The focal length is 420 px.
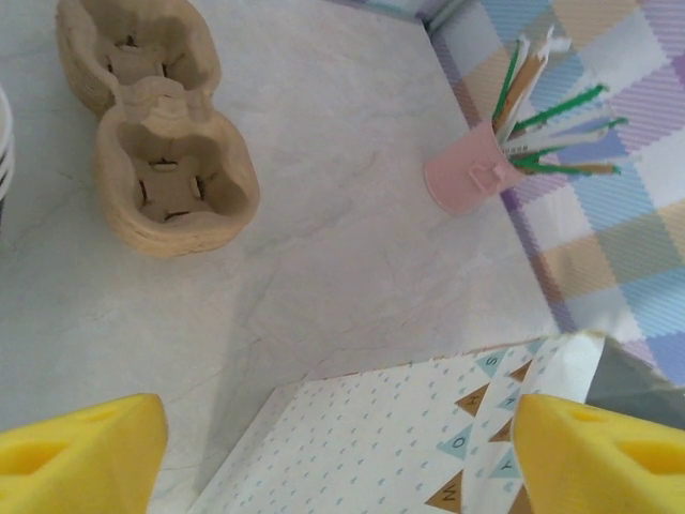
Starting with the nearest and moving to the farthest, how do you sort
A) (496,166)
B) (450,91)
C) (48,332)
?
1. (48,332)
2. (496,166)
3. (450,91)

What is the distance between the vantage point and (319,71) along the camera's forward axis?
53.7cm

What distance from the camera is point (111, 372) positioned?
0.976ft

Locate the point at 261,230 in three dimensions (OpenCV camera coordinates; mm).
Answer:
(-72, -27, 408)

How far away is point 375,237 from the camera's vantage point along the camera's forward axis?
1.612ft

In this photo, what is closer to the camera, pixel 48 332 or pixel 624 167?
pixel 48 332

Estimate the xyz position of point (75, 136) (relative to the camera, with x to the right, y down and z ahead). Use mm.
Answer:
(-212, -99, 338)

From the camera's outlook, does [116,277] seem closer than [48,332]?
No

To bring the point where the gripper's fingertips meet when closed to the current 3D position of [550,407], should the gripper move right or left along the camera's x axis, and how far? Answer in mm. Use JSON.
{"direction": "right", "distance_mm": 40}

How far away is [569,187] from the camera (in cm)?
67.7

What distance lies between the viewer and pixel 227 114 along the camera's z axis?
433mm

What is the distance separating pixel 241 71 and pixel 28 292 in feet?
1.015

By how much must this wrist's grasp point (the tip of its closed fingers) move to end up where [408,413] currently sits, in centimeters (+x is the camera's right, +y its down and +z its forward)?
(3.0, 3.2, 8.9)

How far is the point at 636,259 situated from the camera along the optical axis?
626mm

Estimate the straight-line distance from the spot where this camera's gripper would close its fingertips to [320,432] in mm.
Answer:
153

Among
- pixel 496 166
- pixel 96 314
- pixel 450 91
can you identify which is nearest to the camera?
pixel 96 314

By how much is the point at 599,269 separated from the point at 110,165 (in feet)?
2.284

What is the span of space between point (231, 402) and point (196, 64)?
0.274 metres

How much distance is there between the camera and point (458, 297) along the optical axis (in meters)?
0.541

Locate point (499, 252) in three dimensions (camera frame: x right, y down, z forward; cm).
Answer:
(24.4, -1.0, 62.9)

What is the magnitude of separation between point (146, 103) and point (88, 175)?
0.086 meters

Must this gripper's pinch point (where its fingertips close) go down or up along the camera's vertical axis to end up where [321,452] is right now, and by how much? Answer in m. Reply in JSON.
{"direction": "down", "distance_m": 0.064}

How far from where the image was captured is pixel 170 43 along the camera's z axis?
0.353m

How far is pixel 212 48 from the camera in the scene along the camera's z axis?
343mm

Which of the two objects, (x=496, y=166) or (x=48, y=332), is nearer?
(x=48, y=332)

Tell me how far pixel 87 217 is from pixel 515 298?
54.6 centimetres

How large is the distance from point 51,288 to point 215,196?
0.133 meters
